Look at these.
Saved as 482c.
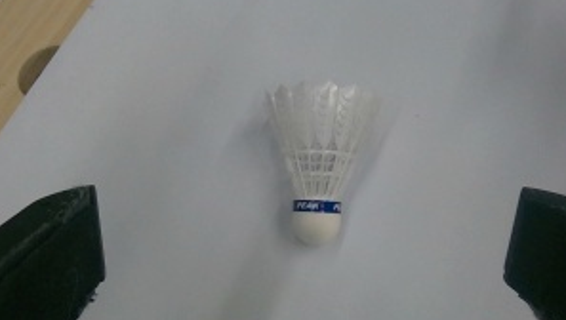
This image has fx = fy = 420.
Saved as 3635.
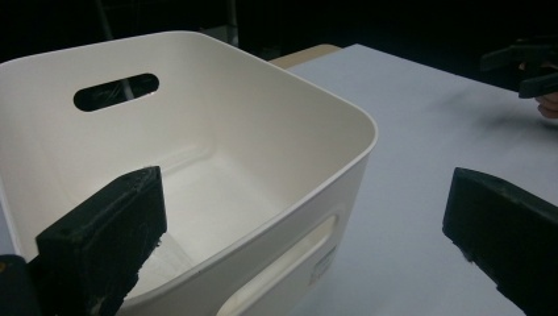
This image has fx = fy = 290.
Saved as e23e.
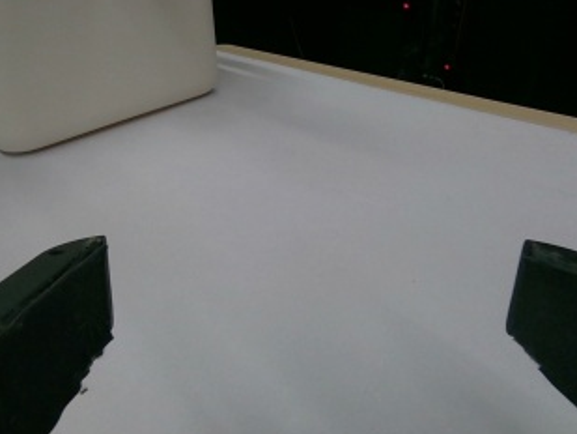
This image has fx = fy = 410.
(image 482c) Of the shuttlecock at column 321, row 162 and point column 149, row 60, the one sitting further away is point column 149, row 60.
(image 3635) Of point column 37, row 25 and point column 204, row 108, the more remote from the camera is point column 37, row 25.
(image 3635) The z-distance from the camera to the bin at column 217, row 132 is 35.9 cm.
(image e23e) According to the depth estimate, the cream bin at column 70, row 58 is 33.4 cm from the camera.
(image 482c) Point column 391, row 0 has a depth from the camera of 29.9 cm.
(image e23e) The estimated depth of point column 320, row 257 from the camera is 23.2 cm.
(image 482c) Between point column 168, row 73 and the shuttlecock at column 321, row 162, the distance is 13.2 cm.
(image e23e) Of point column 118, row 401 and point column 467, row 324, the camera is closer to point column 118, row 401.
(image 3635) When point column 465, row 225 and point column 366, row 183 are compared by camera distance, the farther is point column 366, row 183.
